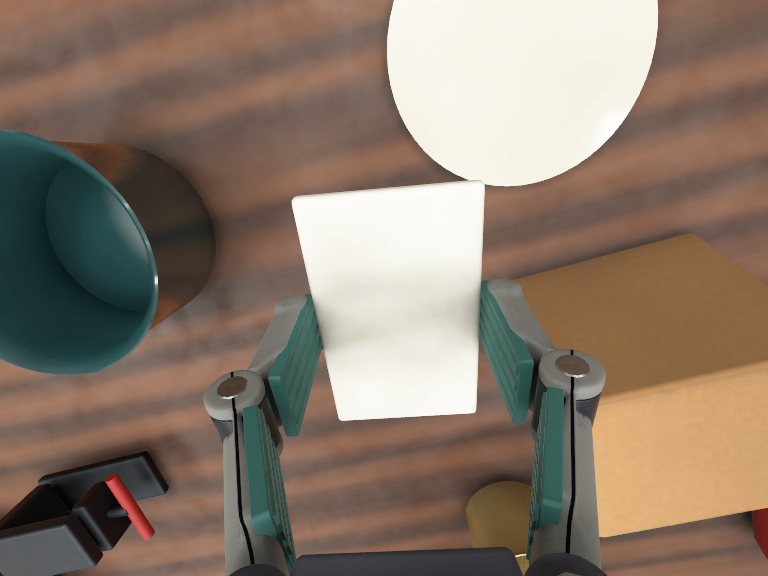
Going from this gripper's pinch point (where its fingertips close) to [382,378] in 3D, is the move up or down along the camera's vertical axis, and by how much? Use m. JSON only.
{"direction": "down", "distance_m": 0.021}

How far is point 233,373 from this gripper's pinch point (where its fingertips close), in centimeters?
5.6

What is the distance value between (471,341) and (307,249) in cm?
6.9

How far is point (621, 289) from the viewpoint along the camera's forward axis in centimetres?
27.1

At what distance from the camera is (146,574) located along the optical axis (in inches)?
17.18

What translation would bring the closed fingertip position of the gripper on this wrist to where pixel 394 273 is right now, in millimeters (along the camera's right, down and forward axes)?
(-2, -20, -4)

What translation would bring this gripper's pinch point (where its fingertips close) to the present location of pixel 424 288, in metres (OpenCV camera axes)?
(0.009, -0.015, -0.002)

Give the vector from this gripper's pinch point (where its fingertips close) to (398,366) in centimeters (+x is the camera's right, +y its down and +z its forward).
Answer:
(0.1, 1.5, 1.6)

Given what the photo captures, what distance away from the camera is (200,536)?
0.415m

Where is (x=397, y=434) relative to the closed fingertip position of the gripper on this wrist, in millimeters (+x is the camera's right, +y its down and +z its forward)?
(8, 123, 230)

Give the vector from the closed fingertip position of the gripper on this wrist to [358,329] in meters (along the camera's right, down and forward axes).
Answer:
(-0.015, 0.000, 0.008)

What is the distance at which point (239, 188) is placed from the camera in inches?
11.65

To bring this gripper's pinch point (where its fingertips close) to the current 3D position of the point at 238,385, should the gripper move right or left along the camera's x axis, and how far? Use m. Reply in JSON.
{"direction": "left", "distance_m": 0.043}

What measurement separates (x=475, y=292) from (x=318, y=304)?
0.182ft

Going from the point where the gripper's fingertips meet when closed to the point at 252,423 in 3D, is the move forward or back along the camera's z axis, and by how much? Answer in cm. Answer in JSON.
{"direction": "back", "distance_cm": 4.5}

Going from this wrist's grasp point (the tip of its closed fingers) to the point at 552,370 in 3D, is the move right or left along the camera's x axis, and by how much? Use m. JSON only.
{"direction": "right", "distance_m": 0.036}

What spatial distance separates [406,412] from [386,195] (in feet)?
0.310

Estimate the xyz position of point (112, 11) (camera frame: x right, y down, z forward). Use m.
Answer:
(-0.183, -0.186, 0.260)

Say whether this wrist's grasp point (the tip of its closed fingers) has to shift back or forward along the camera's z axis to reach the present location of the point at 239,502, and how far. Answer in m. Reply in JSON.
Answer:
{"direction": "back", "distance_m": 0.062}

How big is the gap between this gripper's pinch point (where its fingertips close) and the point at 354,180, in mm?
186
